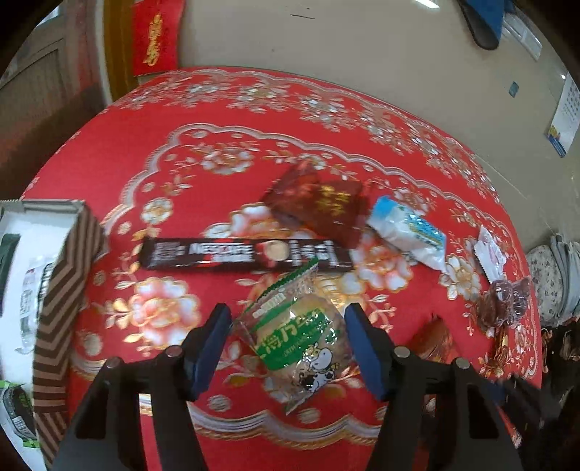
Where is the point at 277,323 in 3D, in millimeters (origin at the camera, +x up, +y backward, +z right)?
(-35, -100, -4)

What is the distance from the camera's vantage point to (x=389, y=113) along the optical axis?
360mm

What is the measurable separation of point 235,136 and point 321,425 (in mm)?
268

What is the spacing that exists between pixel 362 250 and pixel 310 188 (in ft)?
0.214

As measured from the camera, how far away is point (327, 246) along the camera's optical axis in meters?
0.156

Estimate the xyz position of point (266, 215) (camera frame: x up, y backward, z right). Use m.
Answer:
(0.025, -0.167, -0.015)

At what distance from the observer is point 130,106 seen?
242 millimetres

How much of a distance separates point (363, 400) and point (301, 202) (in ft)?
0.454

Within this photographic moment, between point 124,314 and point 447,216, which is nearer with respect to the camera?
point 124,314

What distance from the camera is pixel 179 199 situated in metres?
0.162

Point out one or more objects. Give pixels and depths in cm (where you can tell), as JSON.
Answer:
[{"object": "Nescafe stick", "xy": [246, 253], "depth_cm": 13.7}, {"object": "striped box", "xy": [61, 290]}, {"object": "green-labelled bun packet", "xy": [300, 337], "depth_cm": 9.7}, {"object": "bench", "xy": [108, 174], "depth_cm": 16.4}]

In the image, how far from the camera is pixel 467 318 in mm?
152

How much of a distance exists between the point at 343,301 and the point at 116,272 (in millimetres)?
160

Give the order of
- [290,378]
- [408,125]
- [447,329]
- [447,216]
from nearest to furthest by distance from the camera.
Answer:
[290,378], [447,329], [447,216], [408,125]

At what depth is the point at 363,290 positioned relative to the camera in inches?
5.91

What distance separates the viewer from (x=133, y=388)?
55 mm

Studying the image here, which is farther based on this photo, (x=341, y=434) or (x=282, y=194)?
(x=282, y=194)

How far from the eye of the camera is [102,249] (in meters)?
0.127
